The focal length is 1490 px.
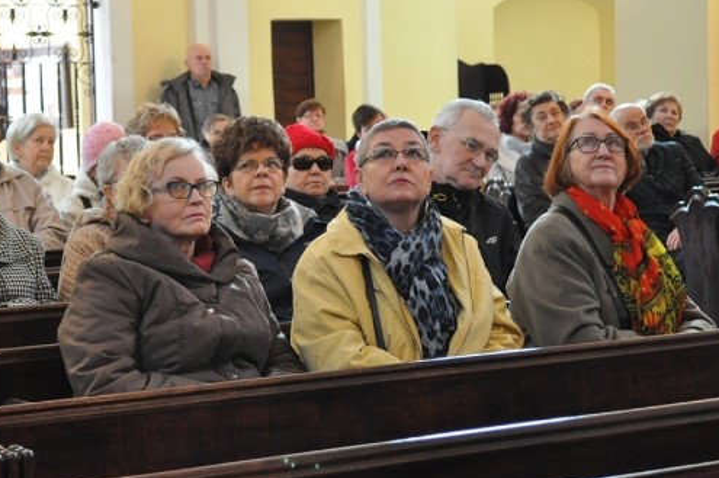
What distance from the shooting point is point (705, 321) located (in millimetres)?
4369

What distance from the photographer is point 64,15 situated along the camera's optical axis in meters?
12.9

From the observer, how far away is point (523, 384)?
3.42 m

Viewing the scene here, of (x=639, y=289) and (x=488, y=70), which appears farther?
(x=488, y=70)

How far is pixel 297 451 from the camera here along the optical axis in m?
3.15

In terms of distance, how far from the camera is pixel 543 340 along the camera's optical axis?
163 inches

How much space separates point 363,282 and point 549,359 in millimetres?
622

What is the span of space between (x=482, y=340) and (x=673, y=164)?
421cm

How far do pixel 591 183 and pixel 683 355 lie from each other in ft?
2.51

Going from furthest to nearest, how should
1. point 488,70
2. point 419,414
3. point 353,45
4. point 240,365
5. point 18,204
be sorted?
point 488,70 > point 353,45 > point 18,204 > point 240,365 > point 419,414

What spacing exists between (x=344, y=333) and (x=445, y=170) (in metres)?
1.34

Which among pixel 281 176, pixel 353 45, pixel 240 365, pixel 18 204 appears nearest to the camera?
pixel 240 365

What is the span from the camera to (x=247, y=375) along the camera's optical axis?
3.85m

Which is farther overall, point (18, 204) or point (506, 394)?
point (18, 204)

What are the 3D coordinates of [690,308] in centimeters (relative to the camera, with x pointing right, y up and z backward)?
(96, -20, -442)

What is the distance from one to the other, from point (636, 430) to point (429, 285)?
50.4 inches

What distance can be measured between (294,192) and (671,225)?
2686 millimetres

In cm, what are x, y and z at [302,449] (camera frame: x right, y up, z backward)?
(-12, -44, -315)

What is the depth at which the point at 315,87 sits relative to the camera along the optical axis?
46.7 feet

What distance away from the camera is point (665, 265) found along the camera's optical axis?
4.32 metres

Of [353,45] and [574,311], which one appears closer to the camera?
[574,311]

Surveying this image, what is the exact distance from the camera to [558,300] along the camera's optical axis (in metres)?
4.10

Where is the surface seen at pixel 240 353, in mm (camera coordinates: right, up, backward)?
(-307, -296, -3842)
